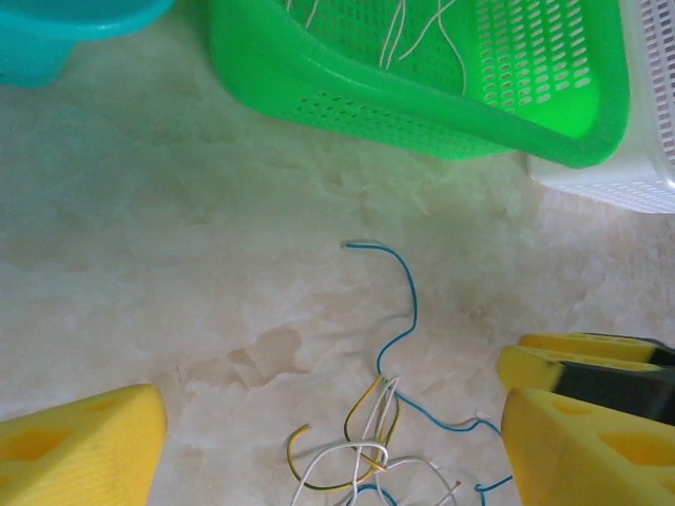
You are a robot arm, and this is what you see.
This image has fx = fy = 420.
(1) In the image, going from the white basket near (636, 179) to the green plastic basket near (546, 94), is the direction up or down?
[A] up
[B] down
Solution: A
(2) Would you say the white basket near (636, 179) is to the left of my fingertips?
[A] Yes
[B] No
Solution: B
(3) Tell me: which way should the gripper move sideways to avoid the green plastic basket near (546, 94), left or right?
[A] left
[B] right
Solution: A
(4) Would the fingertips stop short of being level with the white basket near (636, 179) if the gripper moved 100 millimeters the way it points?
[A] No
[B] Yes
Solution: B
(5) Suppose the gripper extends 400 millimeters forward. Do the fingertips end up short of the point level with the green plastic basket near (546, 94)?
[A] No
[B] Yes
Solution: A
